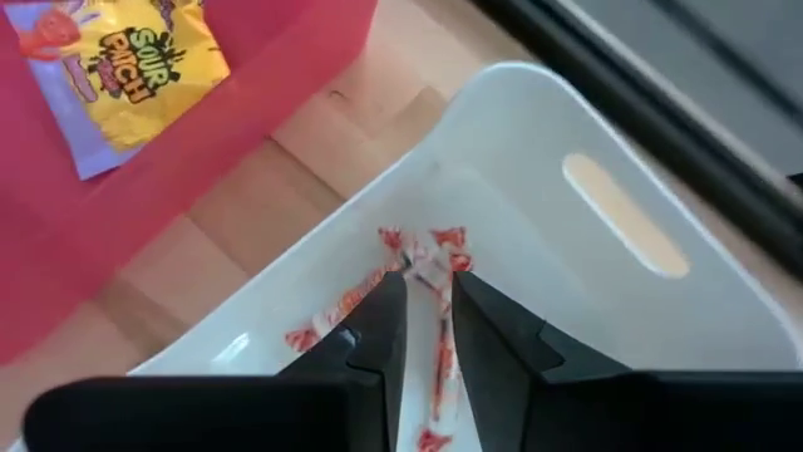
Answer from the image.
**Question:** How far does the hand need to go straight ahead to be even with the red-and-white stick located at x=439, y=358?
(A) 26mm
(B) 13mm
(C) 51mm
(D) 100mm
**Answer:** (C) 51mm

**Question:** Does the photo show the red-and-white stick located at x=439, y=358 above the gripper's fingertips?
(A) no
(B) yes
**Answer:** (A) no

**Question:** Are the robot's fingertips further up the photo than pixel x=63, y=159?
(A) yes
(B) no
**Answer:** (B) no

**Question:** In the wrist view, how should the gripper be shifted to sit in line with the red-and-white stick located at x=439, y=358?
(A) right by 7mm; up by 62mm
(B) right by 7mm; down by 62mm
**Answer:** (B) right by 7mm; down by 62mm

